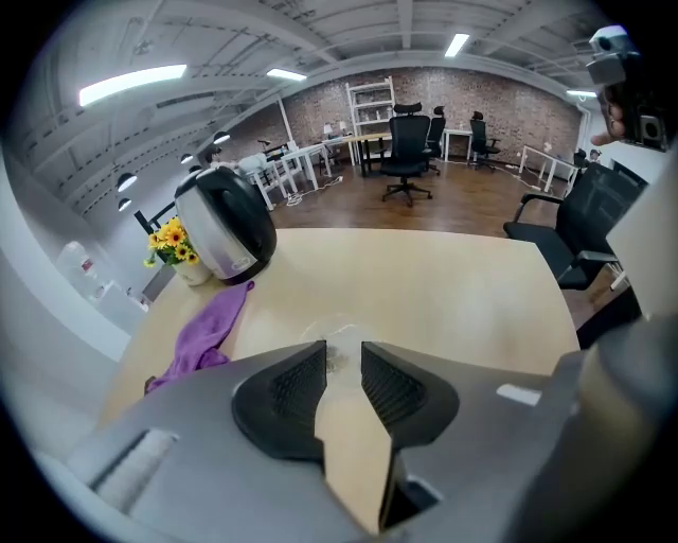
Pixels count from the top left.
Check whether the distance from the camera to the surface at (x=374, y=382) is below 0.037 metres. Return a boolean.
false
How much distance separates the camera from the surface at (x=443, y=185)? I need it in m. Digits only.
2.16
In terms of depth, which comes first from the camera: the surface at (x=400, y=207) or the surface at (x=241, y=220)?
surface at (x=241, y=220)
